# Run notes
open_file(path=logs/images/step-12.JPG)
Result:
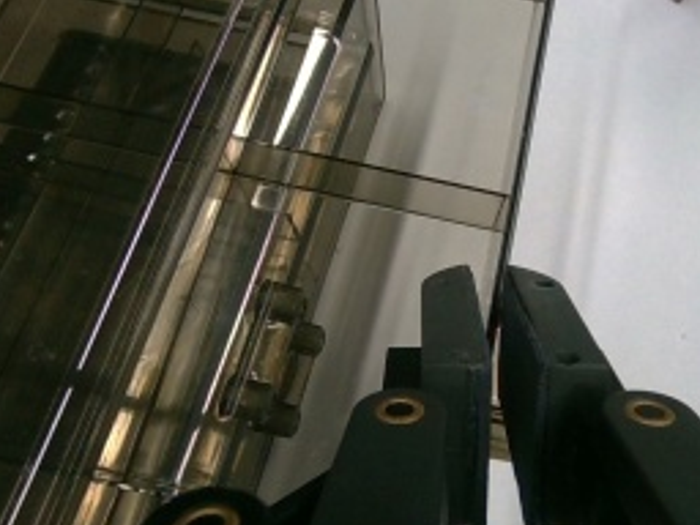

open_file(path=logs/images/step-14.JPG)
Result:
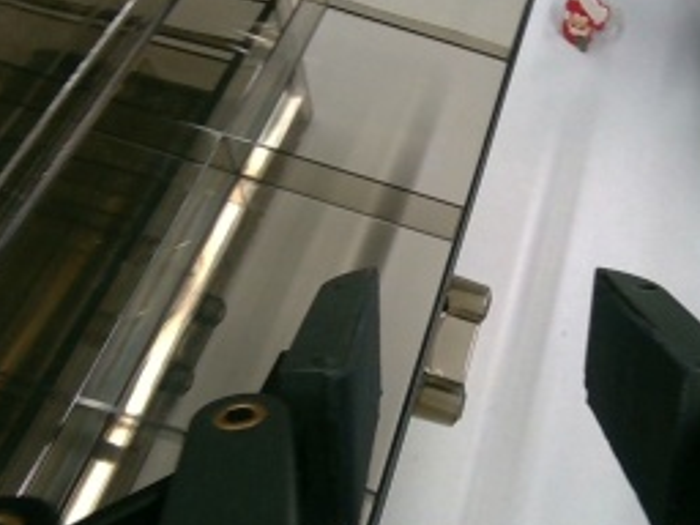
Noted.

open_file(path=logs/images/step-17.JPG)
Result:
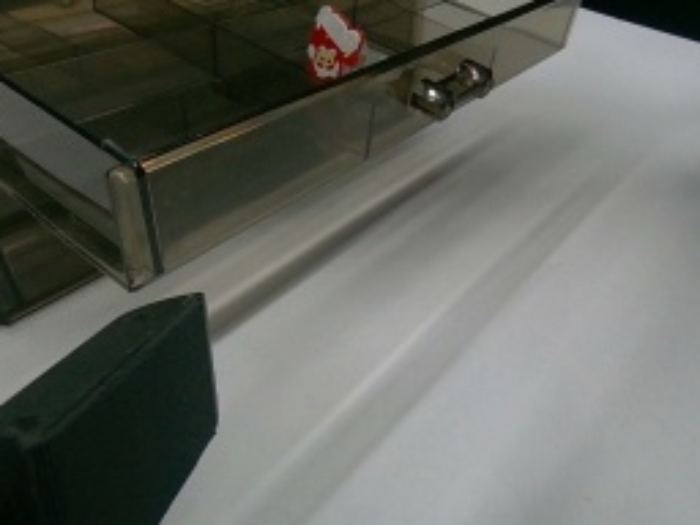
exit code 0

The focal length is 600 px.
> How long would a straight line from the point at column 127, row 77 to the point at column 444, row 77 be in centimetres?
10.7 cm
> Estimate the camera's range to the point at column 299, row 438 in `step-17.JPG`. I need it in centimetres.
18.4 cm
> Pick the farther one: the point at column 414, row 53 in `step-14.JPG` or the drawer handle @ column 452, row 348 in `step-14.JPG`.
the point at column 414, row 53 in `step-14.JPG`
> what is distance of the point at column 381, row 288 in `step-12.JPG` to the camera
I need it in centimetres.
21.3 cm
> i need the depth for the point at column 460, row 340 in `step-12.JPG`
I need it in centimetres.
8.6 cm
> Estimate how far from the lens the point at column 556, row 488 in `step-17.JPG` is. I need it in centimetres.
17.1 cm
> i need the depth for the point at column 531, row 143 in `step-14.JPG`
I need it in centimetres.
26.1 cm
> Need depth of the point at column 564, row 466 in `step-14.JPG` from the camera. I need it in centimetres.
19.8 cm
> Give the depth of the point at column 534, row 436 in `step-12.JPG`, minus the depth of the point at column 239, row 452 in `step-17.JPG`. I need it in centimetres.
-10.3 cm
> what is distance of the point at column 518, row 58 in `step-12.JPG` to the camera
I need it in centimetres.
24.2 cm
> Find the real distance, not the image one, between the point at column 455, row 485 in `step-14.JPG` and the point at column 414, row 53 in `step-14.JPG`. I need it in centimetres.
20.0 cm
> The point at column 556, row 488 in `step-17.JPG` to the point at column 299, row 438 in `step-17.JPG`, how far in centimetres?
8.0 cm
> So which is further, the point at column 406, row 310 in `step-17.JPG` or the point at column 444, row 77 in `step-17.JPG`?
the point at column 406, row 310 in `step-17.JPG`
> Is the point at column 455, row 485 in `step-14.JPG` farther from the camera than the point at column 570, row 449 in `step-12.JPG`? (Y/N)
Y
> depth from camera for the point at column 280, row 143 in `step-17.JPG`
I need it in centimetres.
14.7 cm
